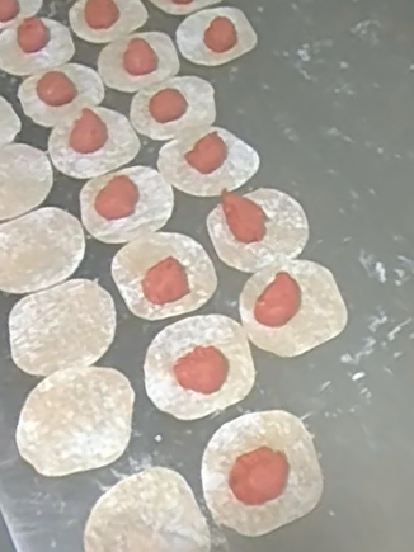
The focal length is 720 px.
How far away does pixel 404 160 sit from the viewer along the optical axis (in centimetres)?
67.2

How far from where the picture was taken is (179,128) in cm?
69.6

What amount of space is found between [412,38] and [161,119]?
0.284 metres

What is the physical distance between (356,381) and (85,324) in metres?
0.220

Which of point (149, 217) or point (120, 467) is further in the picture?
point (149, 217)

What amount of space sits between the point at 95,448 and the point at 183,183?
0.258 metres

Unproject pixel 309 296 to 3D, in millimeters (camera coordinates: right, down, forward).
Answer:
(84, 17, 595)

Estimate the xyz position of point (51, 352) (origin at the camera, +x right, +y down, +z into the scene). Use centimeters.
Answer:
(-12.5, 6.1, 57.2)

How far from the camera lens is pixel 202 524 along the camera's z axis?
19.75 inches

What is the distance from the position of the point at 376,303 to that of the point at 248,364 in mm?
119

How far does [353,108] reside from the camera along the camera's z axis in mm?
715

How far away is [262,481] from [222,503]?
33 millimetres

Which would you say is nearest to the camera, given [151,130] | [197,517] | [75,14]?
[197,517]

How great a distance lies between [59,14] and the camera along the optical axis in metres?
0.777

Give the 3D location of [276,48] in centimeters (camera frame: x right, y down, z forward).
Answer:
(7.3, -23.9, 75.4)

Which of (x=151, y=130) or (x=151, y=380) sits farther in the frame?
(x=151, y=130)

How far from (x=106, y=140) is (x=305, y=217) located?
0.207 metres

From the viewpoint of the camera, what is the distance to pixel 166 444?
531 mm

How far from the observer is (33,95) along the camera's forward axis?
71.9 centimetres

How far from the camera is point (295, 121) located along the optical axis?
2.300ft

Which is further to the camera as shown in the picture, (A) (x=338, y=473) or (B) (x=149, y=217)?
(B) (x=149, y=217)

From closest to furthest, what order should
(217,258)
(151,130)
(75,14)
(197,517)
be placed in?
(197,517), (217,258), (151,130), (75,14)

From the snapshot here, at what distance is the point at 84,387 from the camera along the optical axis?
1.821ft
